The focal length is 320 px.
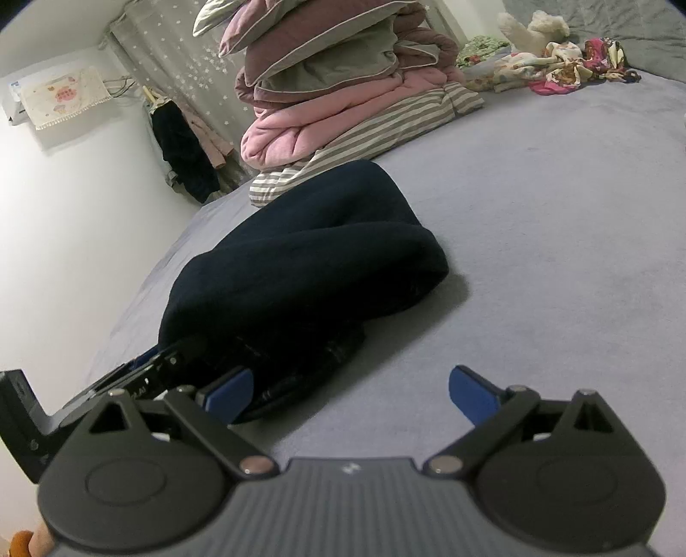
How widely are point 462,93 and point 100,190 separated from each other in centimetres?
229.4

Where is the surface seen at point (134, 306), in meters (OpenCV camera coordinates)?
(-0.881, 0.050, 1.087)

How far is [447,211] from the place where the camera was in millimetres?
372

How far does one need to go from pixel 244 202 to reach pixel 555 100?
1096 millimetres

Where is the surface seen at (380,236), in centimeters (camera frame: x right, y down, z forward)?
(2.3, -4.4, 24.2)

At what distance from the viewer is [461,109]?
607 millimetres

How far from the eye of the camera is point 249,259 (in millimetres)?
240

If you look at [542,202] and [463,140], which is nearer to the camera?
[542,202]

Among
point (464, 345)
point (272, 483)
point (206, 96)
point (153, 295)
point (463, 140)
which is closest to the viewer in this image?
point (272, 483)

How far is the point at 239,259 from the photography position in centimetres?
24.1

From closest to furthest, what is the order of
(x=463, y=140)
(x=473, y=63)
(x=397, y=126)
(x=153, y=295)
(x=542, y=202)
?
(x=542, y=202) < (x=463, y=140) < (x=397, y=126) < (x=153, y=295) < (x=473, y=63)

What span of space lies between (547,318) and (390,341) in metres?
0.13

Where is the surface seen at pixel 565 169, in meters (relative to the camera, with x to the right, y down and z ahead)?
(0.259, -0.149, 0.298)

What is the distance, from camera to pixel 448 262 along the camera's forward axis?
304 mm

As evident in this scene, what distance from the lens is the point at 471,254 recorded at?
0.962 feet

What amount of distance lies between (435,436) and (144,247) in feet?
7.78

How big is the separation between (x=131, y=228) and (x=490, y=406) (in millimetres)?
2446

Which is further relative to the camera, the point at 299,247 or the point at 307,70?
the point at 307,70

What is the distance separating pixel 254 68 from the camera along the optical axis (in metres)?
0.56

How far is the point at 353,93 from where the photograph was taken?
25.59 inches

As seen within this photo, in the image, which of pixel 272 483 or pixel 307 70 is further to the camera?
pixel 307 70

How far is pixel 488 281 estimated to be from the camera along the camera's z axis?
0.26 m

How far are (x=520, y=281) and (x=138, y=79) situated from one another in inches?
127.74
